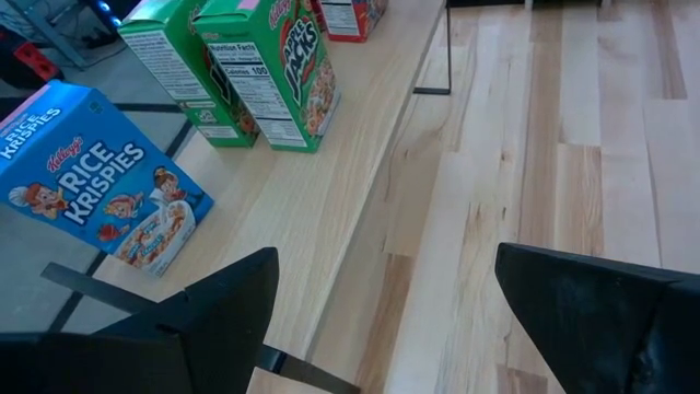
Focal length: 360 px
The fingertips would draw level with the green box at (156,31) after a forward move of 15.4 cm.
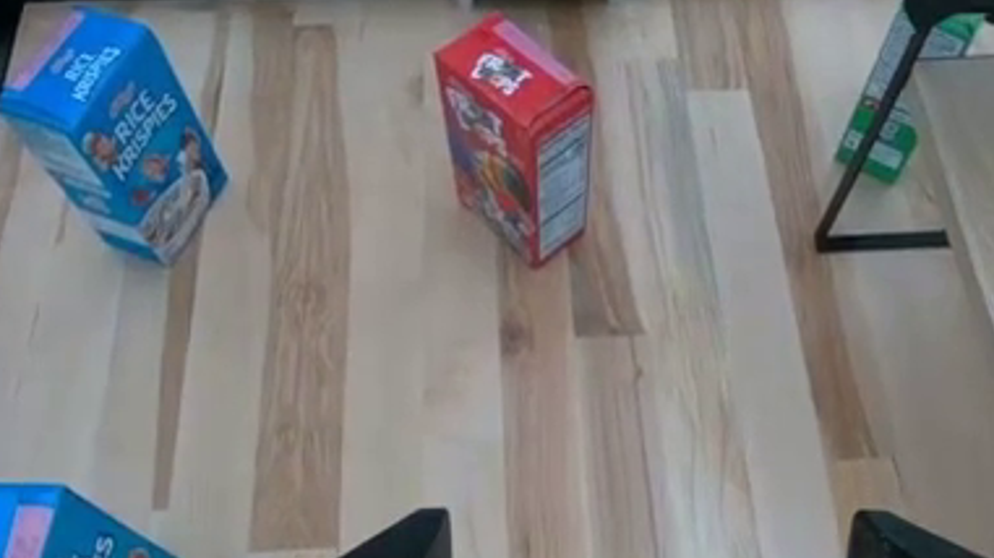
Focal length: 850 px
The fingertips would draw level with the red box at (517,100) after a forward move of 33.8 cm.
